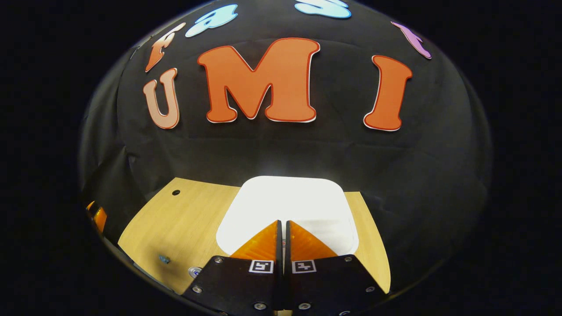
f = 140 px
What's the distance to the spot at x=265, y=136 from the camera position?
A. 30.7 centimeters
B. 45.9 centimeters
B
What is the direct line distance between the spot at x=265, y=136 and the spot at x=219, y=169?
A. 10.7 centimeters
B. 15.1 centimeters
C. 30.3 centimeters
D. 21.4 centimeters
C
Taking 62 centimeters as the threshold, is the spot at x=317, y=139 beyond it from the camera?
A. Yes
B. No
B
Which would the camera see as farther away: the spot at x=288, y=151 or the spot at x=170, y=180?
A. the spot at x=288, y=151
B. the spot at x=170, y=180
B
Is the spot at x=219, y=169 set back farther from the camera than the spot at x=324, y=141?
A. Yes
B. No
A
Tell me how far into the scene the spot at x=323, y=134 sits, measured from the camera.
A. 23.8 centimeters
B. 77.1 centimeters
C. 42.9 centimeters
C
